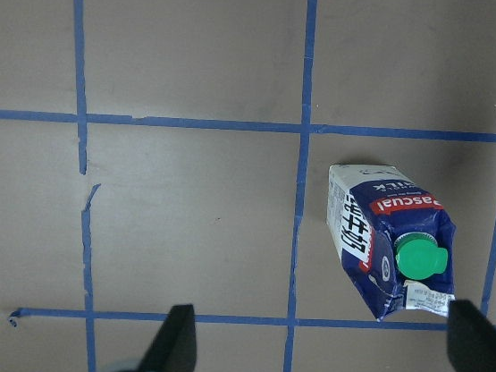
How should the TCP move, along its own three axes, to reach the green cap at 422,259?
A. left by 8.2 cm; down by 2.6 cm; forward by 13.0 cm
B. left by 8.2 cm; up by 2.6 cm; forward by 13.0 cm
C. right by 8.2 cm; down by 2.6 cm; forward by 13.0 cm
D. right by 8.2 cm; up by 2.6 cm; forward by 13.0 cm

C

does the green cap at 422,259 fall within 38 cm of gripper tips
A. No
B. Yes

B

